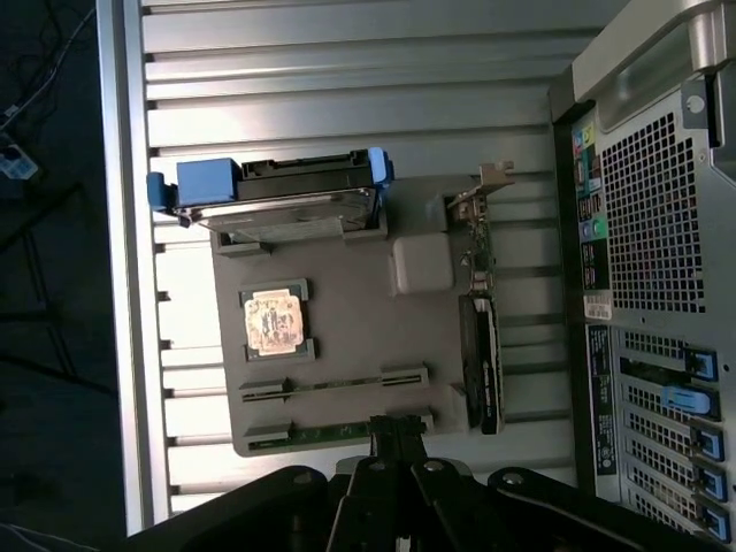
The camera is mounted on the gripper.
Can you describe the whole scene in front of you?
I'm looking down at a grey tray on a ribbed metal surface, holding computer parts such as a processor, memory sticks, a drive in a blue-ended bracket and an expansion card. A computer case stands on the right, and my dark gripper reaches in from the bottom. The area to the left of the metal surface is dark, with a few cables visible.

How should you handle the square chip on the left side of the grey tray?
I should grip it gently by its edges and lift it straight up, without touching its contacts.

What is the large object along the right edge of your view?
It looks like a desktop computer case, with its vented back panel and ports showing.

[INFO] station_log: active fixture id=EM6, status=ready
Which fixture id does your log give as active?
The log gives the active fixture id as EM6.

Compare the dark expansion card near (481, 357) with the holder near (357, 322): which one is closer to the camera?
the dark expansion card

